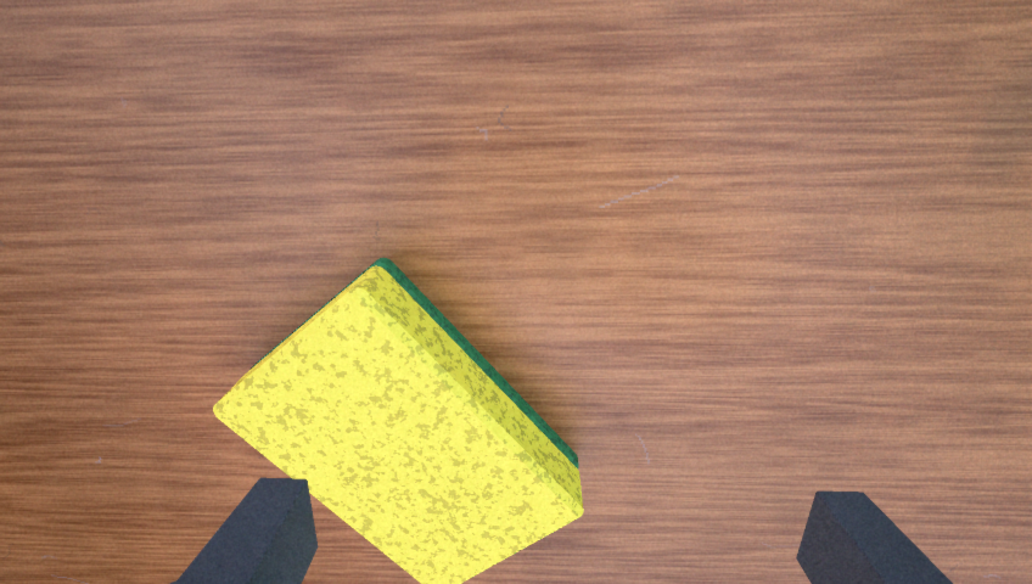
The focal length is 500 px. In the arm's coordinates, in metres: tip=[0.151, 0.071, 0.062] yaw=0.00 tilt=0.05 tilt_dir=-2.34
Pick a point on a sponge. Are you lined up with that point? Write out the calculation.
Sponge: at (407, 432)
Spot straight below the gripper: (552, 371)
Offset right in the picture ≈ -0.040 m
Offset up in the picture ≈ -0.005 m
Picture right, in the arm's axes = (cos(yaw), sin(yaw)) = (cos(0.00), sin(0.00)) = (1.000, 0.000)
Picture up, in the arm's axes = (-sin(yaw), cos(yaw)) = (0.000, 1.000)
Move = offset right · picture right + offset up · picture up = -0.040 · (1.000, 0.000) + (-0.005) · (0.000, 1.000) = (-0.040, -0.005) m
New position = tip + move = (0.151, 0.071) + (-0.040, -0.005) = (0.111, 0.066) m
Distance to move = √((-0.040)² + (-0.005)²) = 0.040 m
Lined up (within 0.02 m)? 0.040 ≥ 0.02, so no
